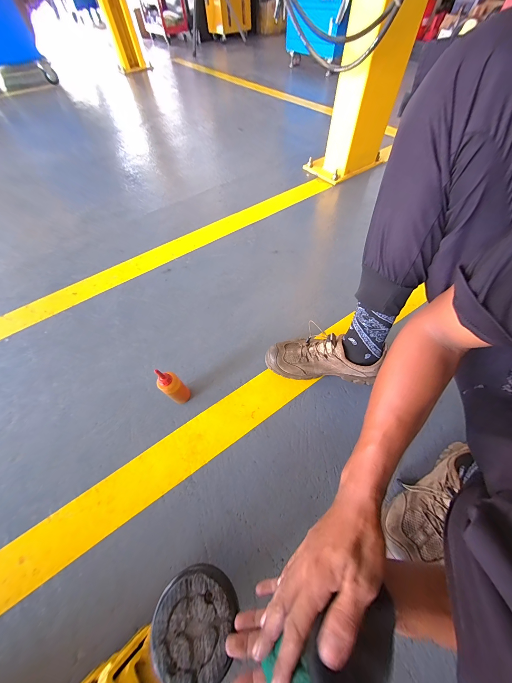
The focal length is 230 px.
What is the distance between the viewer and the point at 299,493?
474 mm

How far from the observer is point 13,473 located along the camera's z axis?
0.544 meters

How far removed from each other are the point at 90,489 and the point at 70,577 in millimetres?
140

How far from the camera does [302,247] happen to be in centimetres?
86.7

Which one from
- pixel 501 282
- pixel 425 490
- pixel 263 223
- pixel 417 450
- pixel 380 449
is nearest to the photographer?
pixel 501 282

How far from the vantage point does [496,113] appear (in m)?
0.215

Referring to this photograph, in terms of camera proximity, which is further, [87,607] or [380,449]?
[87,607]

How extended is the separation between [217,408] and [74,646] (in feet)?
1.475

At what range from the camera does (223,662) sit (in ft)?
0.921

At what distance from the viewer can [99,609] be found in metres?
0.412

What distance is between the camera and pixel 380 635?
0.211 meters

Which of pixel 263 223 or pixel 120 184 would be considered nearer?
pixel 263 223

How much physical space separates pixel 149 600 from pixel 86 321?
709mm

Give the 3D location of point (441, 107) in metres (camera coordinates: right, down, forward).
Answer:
(0.189, -0.238, 0.237)

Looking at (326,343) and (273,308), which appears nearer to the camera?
(326,343)

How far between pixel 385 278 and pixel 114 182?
4.839ft

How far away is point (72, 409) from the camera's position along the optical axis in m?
0.600

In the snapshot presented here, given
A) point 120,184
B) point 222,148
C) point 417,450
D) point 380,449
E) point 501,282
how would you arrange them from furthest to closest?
point 222,148
point 120,184
point 417,450
point 380,449
point 501,282

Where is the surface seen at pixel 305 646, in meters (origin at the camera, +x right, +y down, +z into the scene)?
(0.046, 0.283, 0.216)

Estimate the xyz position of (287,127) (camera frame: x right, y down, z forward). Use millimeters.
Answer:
(214, -1435, 1557)

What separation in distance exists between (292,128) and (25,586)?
227.1 centimetres

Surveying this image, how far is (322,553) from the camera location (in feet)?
0.809

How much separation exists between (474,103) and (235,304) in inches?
23.63
